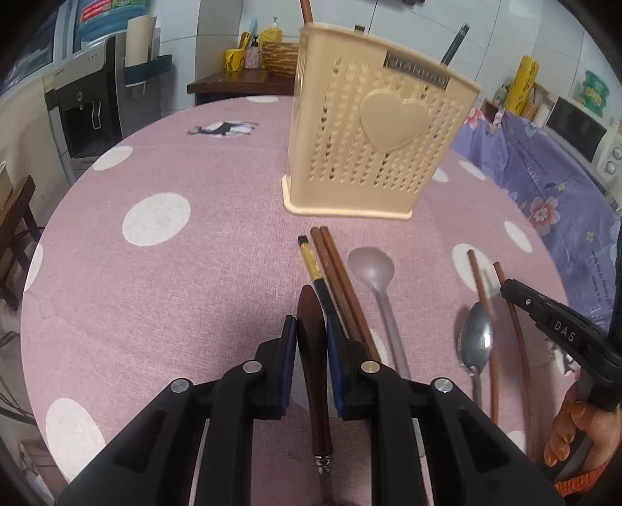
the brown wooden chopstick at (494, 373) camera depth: 14 centimeters
